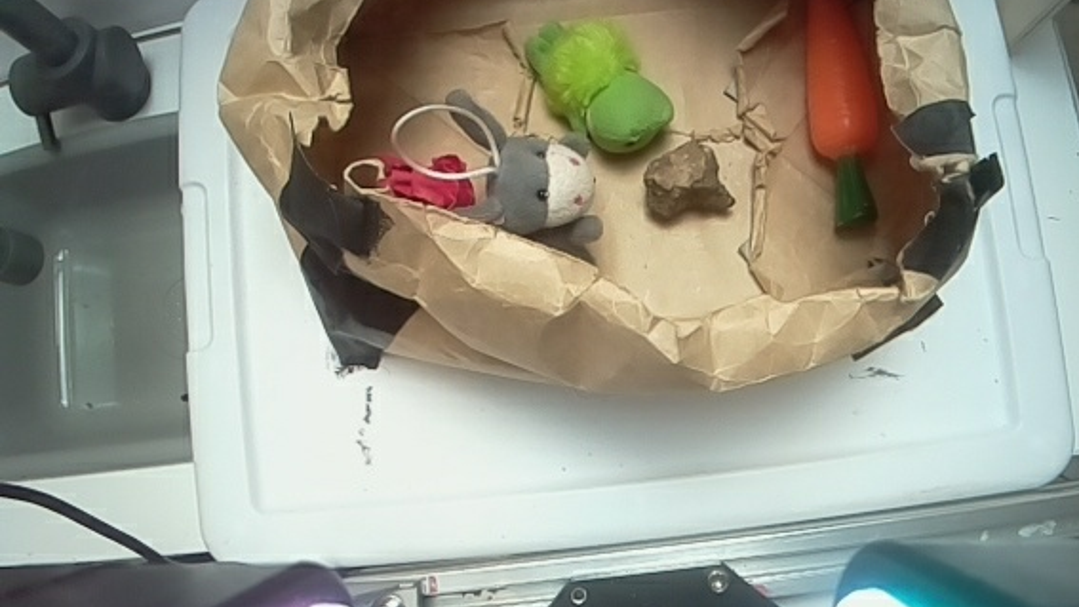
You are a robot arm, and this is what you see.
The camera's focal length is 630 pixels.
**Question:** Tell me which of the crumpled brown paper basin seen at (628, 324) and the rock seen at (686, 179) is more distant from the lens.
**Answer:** It's the rock.

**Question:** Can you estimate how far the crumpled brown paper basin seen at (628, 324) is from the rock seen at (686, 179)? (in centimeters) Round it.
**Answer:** It's about 13 centimeters.

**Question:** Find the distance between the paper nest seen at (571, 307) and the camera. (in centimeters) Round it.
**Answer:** Approximately 18 centimeters.

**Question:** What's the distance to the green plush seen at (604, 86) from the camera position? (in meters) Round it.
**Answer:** I'd say 0.28 meters.

